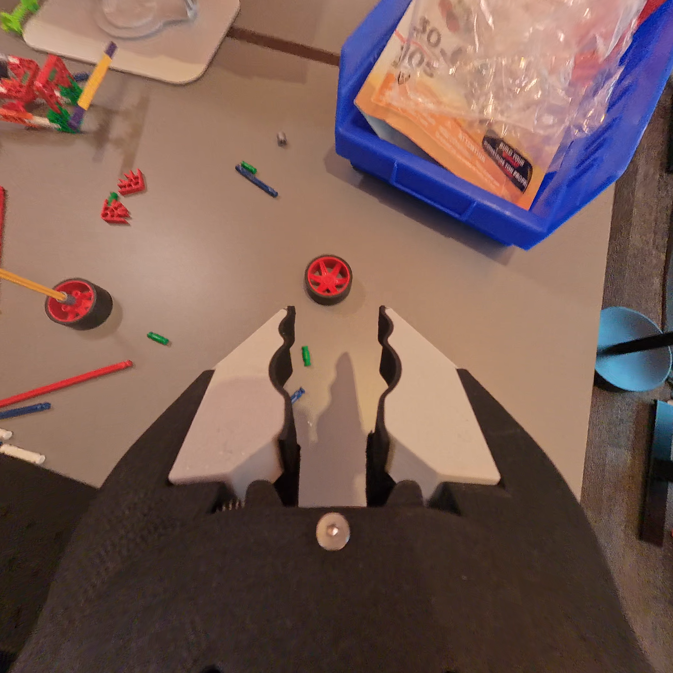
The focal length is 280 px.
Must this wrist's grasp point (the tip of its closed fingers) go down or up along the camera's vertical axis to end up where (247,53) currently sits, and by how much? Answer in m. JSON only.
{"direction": "up", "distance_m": 0.329}

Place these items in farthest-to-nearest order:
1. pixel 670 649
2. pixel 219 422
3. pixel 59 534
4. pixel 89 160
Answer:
pixel 670 649
pixel 89 160
pixel 59 534
pixel 219 422

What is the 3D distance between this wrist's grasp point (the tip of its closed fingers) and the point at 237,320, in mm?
142

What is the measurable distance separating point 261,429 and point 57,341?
0.29 meters

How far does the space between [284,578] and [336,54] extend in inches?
19.20

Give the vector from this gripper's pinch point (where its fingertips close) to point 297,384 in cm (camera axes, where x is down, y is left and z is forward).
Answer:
(5.7, 3.5, 9.5)

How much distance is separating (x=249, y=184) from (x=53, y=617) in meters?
0.33

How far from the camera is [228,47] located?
0.34 m

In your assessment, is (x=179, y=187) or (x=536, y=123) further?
(x=179, y=187)

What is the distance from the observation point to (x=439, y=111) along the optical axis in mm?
227

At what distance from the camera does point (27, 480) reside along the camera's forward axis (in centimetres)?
21.2

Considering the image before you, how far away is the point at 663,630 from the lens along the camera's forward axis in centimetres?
100.5

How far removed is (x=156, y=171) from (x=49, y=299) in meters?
0.16

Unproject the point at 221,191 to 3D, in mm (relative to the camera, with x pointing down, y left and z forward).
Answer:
(-151, 120, 294)

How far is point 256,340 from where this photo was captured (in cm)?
10.5

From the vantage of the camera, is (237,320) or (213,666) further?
(237,320)

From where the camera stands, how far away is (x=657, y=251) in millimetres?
1373

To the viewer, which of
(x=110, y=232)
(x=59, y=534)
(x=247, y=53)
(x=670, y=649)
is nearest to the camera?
(x=59, y=534)

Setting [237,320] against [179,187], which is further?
[179,187]

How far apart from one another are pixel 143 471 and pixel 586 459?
1583 millimetres

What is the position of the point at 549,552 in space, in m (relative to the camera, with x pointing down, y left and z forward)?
(0.039, -0.038, 0.050)

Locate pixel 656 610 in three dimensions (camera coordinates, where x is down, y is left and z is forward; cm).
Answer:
(98.9, -115.6, 102.0)

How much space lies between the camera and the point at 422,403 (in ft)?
0.26

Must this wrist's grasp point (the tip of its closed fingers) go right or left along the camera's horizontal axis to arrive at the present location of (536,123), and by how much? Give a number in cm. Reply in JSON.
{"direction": "right", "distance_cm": 15.4}

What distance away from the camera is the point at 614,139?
0.698ft

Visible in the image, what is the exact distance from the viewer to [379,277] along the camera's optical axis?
0.27 metres

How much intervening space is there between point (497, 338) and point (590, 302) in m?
0.10
